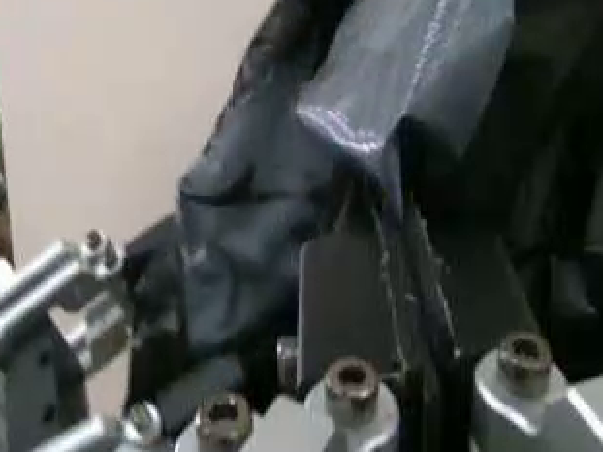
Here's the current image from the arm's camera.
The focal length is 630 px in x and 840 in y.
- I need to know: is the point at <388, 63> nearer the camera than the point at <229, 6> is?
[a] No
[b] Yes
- [b]
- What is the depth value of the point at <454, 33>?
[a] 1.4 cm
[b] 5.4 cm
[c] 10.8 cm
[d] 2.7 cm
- [c]
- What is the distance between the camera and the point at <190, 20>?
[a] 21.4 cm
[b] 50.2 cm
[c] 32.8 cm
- [b]
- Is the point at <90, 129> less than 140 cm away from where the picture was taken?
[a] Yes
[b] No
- [a]
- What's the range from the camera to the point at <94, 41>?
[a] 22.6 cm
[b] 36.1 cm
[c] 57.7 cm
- [c]
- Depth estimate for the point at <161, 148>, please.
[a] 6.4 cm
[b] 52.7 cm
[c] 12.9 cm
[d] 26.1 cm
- [b]
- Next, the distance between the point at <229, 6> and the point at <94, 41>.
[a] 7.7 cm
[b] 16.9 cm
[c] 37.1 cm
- [b]
